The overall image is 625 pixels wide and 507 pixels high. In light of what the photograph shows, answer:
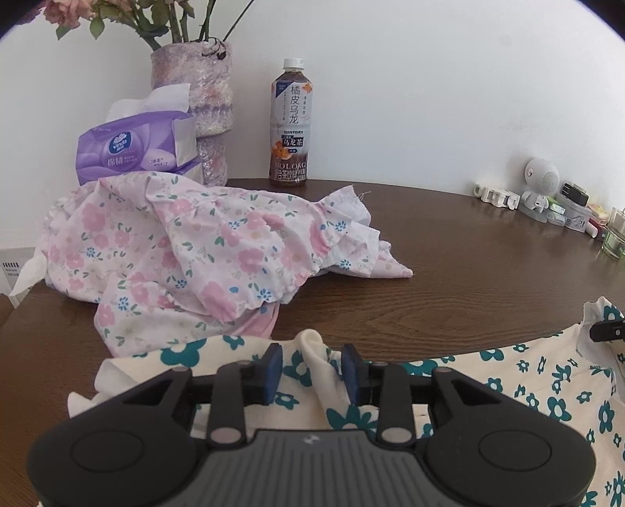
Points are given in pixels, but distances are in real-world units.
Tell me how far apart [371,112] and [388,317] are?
0.388 m

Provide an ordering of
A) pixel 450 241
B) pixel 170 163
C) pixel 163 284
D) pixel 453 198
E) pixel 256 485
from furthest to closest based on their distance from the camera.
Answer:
pixel 453 198, pixel 450 241, pixel 170 163, pixel 163 284, pixel 256 485

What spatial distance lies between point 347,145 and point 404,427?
49.8 cm

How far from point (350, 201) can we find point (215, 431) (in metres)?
0.265

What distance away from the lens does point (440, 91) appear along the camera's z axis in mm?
407

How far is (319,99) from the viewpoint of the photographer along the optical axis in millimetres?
420

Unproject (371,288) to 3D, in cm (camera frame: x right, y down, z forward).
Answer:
(5.4, 0.5, 25.9)

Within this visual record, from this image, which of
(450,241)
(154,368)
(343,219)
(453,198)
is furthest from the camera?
(453,198)

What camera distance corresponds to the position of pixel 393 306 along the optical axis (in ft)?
0.789

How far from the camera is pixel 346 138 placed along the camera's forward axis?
0.464 metres

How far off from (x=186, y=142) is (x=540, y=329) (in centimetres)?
43.0

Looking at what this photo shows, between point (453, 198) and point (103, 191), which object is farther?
point (453, 198)

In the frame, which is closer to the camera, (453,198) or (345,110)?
(345,110)

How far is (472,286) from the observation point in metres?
0.272

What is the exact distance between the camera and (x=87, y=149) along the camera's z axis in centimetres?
23.1

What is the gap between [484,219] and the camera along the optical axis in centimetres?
42.6

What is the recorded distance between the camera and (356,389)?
99 mm

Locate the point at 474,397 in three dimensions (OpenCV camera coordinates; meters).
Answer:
(0.051, 0.036, 0.075)

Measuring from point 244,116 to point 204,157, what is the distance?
0.113 m

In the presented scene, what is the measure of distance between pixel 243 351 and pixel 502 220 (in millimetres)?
504

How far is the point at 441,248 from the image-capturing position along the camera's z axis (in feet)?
1.082

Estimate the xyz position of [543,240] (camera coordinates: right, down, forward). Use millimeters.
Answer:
(417, -76, 398)
